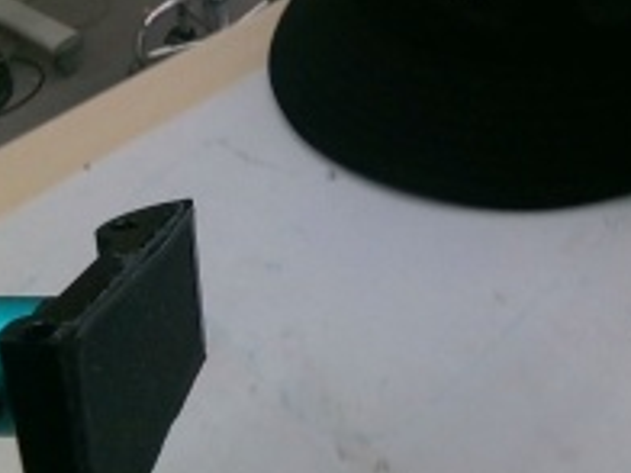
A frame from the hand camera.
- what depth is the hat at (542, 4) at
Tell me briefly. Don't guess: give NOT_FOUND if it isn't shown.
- Somewhere near 28.4 cm.
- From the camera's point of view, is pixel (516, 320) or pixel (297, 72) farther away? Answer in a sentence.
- Pixel (297, 72) is further.
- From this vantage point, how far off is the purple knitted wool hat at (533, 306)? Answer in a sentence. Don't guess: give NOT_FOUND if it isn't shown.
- NOT_FOUND
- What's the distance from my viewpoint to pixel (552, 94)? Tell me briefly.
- Looks like 30.0 cm.
